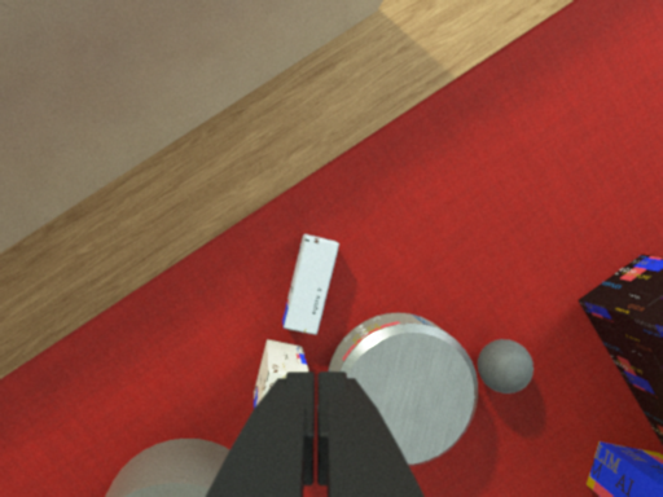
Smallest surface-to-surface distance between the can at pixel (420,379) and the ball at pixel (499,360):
0.8 centimeters
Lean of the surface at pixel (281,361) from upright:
0°
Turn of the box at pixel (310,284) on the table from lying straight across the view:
76°
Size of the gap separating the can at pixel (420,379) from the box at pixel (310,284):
1.8 centimeters
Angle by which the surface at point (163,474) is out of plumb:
0°
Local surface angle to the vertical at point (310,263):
90°
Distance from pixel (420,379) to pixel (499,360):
5.2 centimeters
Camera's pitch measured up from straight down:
10°
